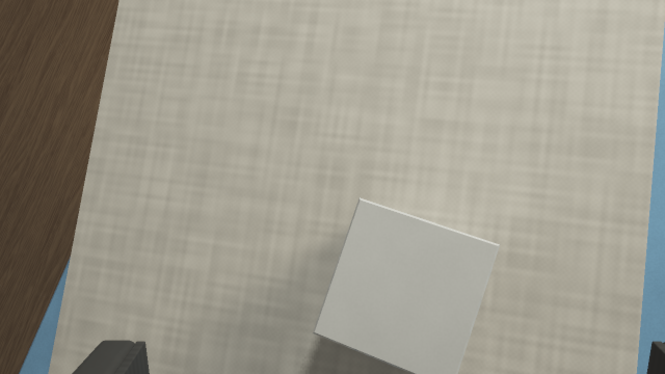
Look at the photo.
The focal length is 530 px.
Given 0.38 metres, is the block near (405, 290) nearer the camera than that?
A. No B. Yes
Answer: B.
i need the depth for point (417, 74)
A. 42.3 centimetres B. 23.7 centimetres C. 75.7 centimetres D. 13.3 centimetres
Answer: B.
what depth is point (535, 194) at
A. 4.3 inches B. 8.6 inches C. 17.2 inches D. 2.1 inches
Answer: B.
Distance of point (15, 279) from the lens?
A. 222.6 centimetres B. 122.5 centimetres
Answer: B.
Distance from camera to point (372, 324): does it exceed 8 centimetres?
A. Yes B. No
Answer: A.
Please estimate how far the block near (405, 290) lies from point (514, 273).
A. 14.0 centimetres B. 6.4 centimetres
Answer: B.
